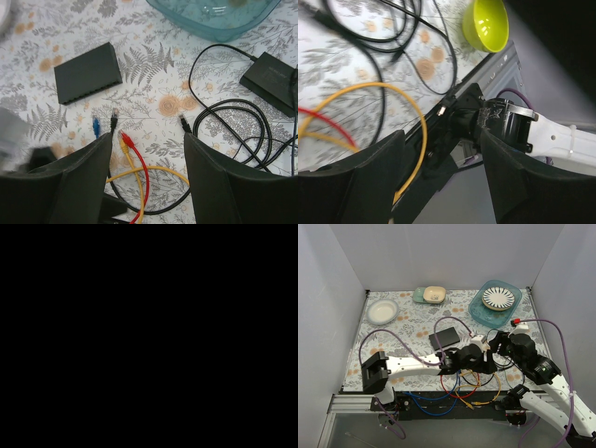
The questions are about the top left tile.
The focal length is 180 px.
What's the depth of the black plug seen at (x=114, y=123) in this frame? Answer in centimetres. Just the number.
39.8
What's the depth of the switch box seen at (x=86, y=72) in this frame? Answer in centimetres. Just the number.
41.9
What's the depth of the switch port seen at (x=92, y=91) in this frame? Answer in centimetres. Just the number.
42.1
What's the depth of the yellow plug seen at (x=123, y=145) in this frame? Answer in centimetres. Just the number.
37.8
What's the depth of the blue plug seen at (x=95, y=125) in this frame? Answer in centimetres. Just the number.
40.3
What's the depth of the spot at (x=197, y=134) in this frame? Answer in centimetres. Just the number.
34.9
